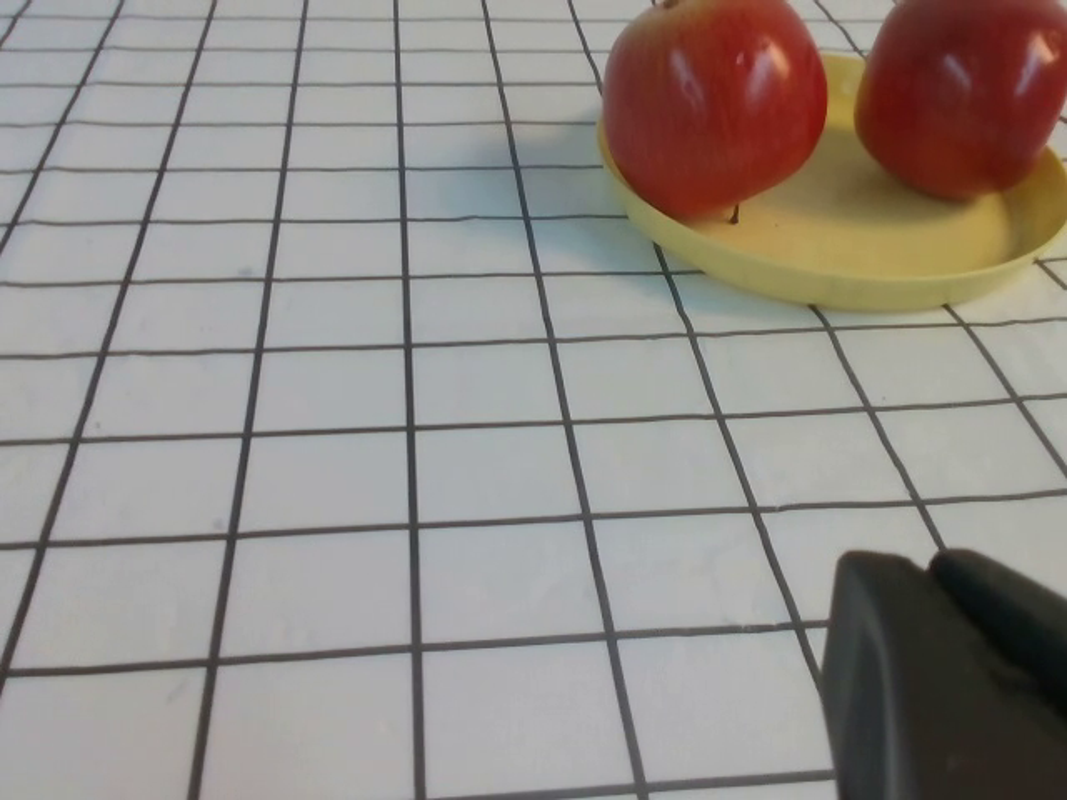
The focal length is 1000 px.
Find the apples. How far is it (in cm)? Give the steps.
Position in the image: (716, 104)
Opposite edges: (602, 111), (826, 111)
Span in pixels = 826 - 602 = 224 px
Actual span ≈ 7.9 cm
Depth = focal length * actual span / span in pixels = 1000 * 7.9 / 224 = 35.3 cm
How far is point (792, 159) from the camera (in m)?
0.36
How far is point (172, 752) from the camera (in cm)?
22.4
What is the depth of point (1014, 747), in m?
0.08
